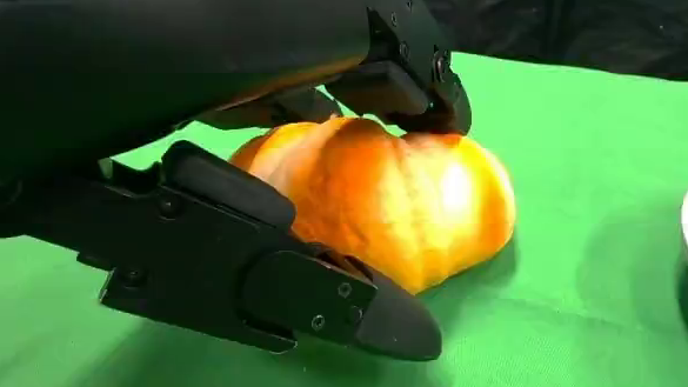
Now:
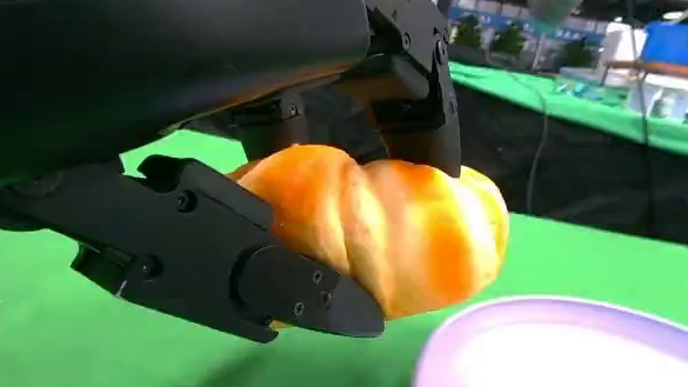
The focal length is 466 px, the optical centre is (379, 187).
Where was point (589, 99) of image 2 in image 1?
out of view
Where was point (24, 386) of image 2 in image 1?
hidden
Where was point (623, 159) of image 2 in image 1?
out of view
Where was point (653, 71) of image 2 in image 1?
out of view
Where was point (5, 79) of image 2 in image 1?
on the gripper
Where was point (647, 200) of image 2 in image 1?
out of view
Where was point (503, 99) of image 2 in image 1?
out of view
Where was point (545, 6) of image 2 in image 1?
out of view
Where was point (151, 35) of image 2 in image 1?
on the gripper
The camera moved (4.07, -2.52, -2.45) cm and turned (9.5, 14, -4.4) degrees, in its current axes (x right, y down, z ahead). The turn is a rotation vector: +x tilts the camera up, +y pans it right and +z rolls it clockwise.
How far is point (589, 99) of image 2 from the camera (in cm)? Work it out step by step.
Match in image 1: out of view, so can't triangulate
Estimated depth ≈ 90.9 cm
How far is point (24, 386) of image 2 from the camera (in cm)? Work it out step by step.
Match in image 1: hidden, so can't triangulate
Estimated depth ≈ 17.0 cm
